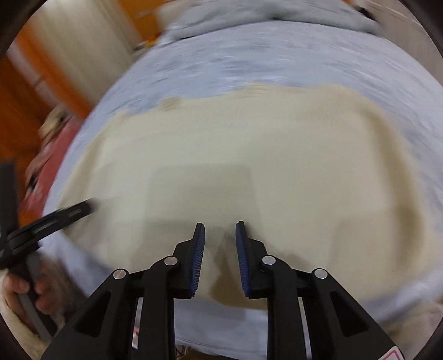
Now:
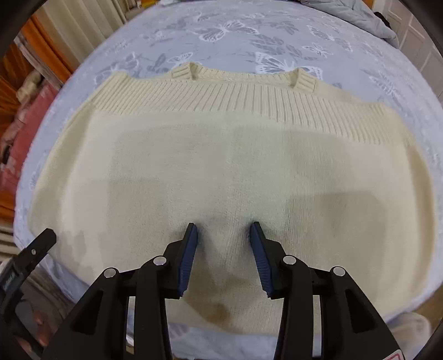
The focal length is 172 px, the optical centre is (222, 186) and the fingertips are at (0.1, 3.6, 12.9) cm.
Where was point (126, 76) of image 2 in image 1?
[127, 114]
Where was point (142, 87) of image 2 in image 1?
[141, 120]
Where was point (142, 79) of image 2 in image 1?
[140, 114]
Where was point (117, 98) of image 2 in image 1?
[120, 130]
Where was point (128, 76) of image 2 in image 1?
[129, 114]
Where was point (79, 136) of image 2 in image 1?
[93, 160]
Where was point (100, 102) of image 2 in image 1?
[109, 134]
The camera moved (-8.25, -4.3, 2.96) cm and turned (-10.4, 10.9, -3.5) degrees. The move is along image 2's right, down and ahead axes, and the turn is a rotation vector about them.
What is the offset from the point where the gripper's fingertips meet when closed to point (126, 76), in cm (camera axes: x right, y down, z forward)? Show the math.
In image 1: (127, 114)
Lens distortion: large, but it has little effect on this depth
Without the rotation = (127, 114) rotated by (10.4, -10.9, 3.5) degrees = (71, 50)
Parallax in x = 71 − 126 = -55 px
Pixels from centre = 71 − 222 = -151 px
Depth = (focal length × move right − pixels from centre × move ahead) / parallax = (172 × (-8.25) − (-151) × 2.96) / (-55) = (-1419 − (-446.96)) / (-55) = -972.04 / (-55) = 17.7 cm
Right of the camera ≈ -13.4 cm
Down from the camera ≈ -15.5 cm
From the fingertips = (right, down, depth) − fingertips = (-13.4, -15.5, 17.7) − (0.1, 3.6, 12.9) = (-13.5, -19.1, 4.8) cm
Between the fingers? no
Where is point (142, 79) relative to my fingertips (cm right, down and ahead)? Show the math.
In image 1: (140, 114)
Lens distortion: large, but it has little effect on this depth
Without the rotation = (140, 114) rotated by (10.4, -10.9, 3.5) degrees = (89, 54)
Parallax in x = 89 − 142 = -53 px
Pixels from centre = 89 − 222 = -133 px
Depth = (focal length × move right − pixels from centre × move ahead) / parallax = (172 × (-8.25) − (-133) × 2.96) / (-53) = (-1419 − (-393.68)) / (-53) = -1025.32 / (-53) = 19.3 cm
Right of the camera ≈ -11.4 cm
Down from the camera ≈ -15.3 cm
From the fingertips = (right, down, depth) − fingertips = (-11.4, -15.3, 19.3) − (0.1, 3.6, 12.9) = (-11.5, -18.9, 6.4) cm
Between the fingers? no
